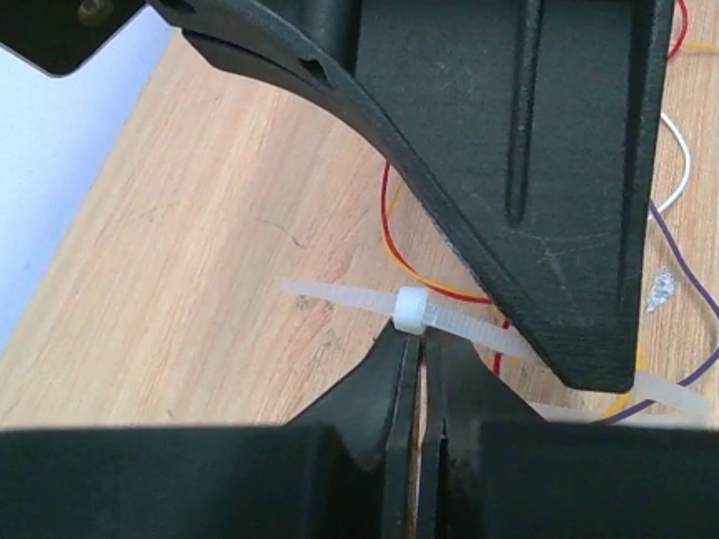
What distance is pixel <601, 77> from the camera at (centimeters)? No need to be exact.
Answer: 10
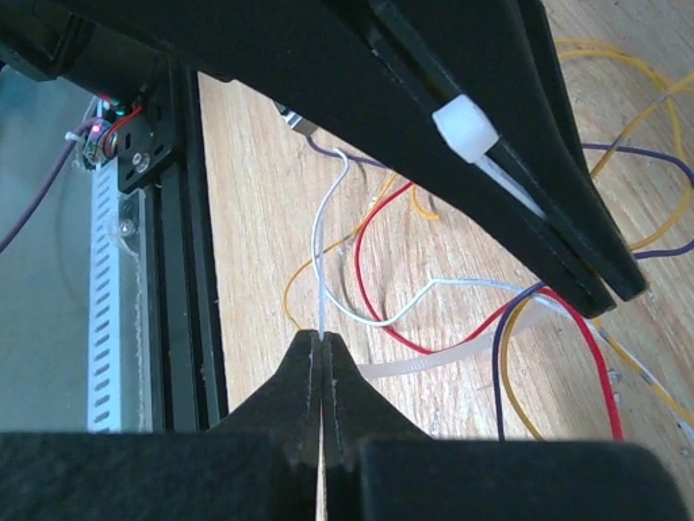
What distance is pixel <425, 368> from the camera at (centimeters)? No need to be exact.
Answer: 22
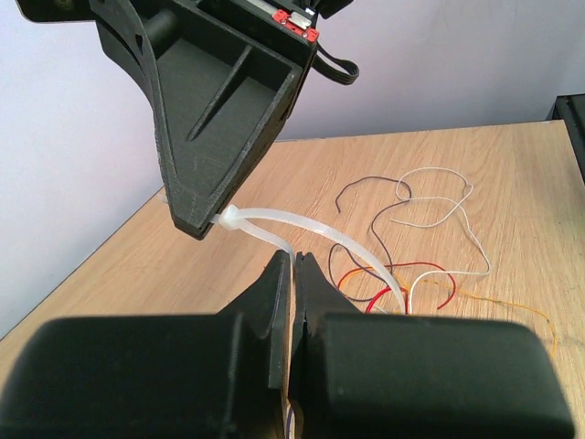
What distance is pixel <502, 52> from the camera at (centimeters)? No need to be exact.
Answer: 57
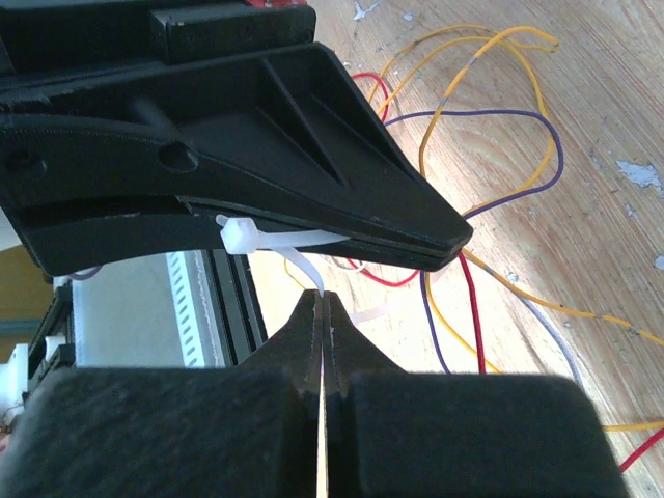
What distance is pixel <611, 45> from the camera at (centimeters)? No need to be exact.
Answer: 17
